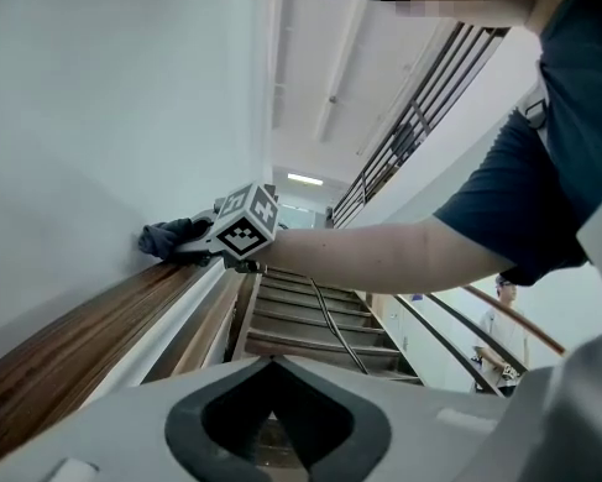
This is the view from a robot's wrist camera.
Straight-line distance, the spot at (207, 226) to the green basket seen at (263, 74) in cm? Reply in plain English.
No green basket in view, so I can't say.
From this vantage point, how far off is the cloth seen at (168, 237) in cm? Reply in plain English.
The cloth seen at (168, 237) sits about 25cm away.
